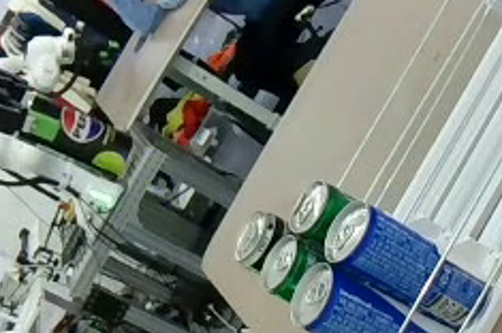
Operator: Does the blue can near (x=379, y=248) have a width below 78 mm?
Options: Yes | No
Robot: Yes
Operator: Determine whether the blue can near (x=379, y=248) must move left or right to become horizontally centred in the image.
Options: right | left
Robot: left
